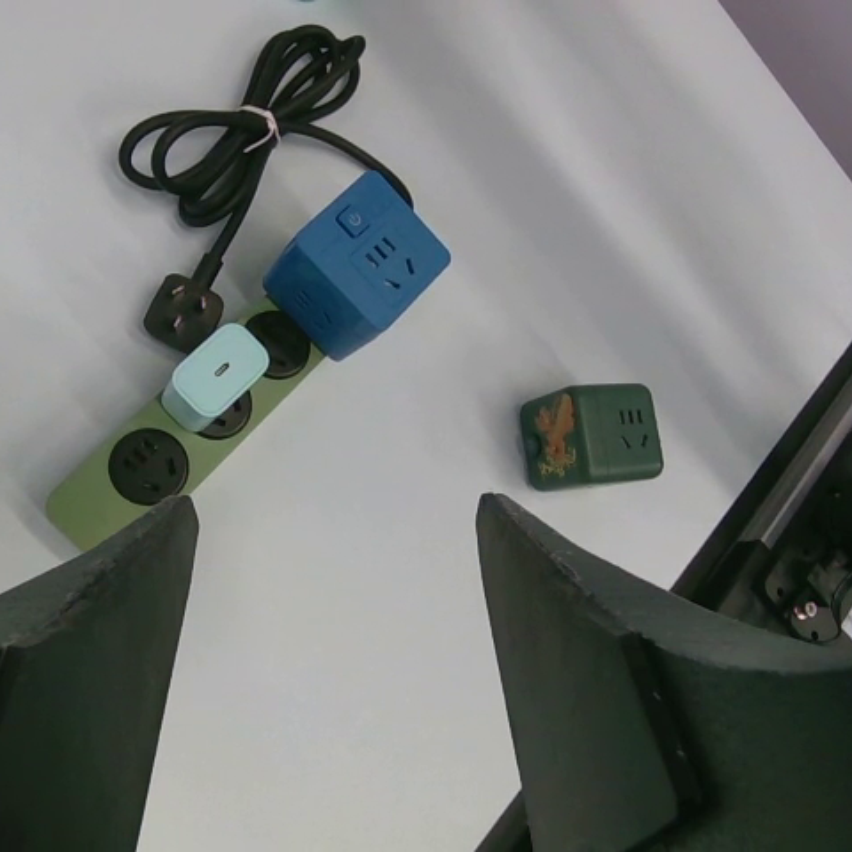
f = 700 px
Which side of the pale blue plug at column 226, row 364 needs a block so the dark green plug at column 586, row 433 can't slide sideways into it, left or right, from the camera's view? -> right
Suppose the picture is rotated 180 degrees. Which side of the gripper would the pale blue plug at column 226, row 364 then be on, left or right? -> right
